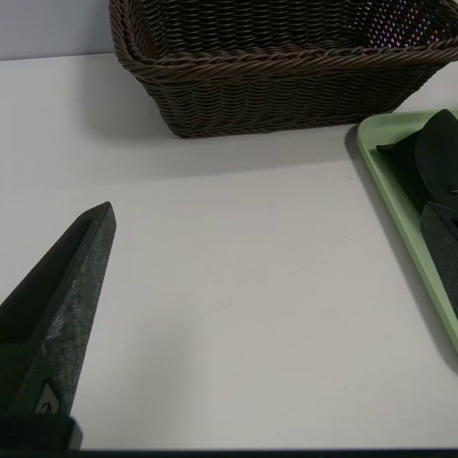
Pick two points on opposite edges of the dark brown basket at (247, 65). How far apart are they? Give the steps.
Actual span ≈ 25.1 cm
Edge pixels: (126, 68), (439, 68)
Apparent span = 439 - 126 = 313 px
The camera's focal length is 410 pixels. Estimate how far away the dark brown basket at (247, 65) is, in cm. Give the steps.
Depth = focal length · actual span / apparent span = 410 · 25.1 / 313 = 32.9 cm
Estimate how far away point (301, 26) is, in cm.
46.8
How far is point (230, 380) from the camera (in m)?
0.264
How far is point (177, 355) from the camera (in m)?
0.273
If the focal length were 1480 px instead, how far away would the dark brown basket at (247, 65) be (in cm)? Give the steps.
Depth = focal length · actual span / apparent span = 1480 · 25.1 / 313 = 118.7 cm
